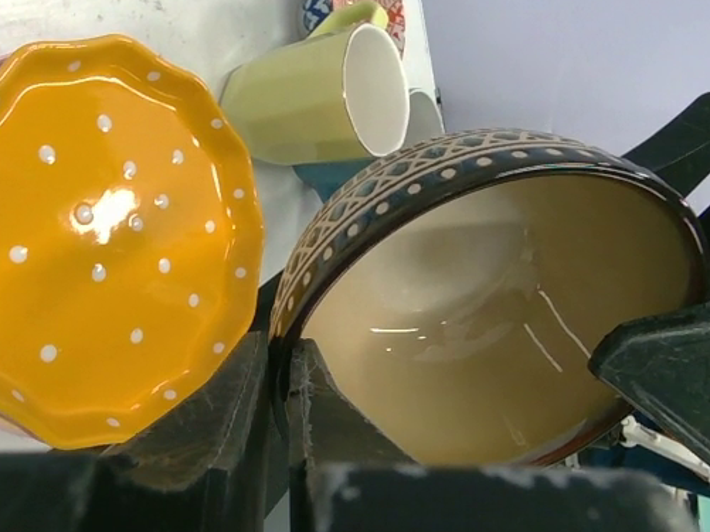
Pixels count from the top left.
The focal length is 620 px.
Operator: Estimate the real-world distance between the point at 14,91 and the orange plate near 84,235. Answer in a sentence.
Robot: I'd say 7.1 centimetres.
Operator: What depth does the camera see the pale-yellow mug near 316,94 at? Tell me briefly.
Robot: Close to 36.6 centimetres.
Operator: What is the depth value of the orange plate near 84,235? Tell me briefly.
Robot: Somewhere near 28.2 centimetres.
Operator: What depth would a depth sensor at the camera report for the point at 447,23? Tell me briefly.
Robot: 76.4 centimetres from the camera.
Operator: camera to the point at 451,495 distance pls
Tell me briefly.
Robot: Approximately 3.3 centimetres.
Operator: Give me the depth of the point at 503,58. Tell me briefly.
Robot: Approximately 75.4 centimetres.
